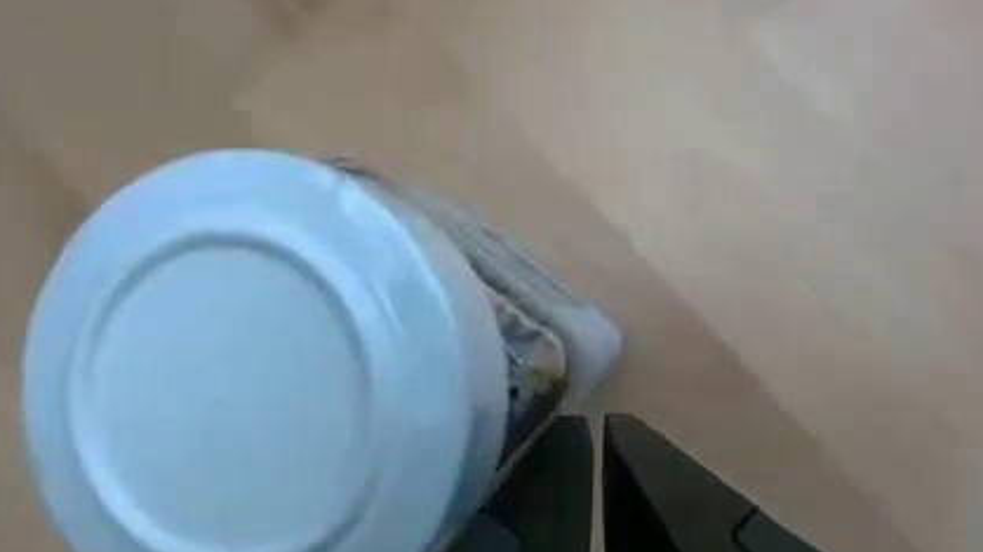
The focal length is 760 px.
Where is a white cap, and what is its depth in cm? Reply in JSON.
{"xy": [266, 353], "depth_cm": 6.7}
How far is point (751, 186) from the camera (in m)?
0.159
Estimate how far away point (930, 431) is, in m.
0.151
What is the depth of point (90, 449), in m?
0.070
